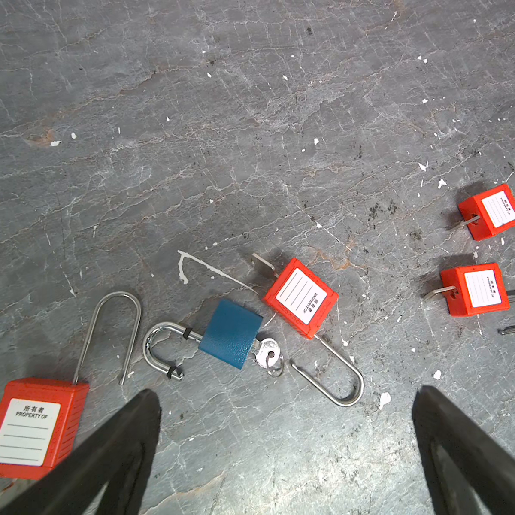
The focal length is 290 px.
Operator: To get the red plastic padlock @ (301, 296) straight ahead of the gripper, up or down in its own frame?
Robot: Down.
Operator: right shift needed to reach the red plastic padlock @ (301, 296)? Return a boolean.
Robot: True
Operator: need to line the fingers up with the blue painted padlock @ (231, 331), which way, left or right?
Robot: Left.
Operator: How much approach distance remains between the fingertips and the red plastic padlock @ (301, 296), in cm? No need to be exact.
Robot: Around 11 centimetres.
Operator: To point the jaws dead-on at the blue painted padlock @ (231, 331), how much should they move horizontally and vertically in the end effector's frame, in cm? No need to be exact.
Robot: Left 4 centimetres; down 6 centimetres.
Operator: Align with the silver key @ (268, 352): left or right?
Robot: Left.
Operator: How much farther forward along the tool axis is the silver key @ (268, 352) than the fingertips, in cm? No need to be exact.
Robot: Around 10 centimetres.
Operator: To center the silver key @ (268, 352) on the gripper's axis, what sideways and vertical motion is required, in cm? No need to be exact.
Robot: Left 1 centimetre; down 7 centimetres.
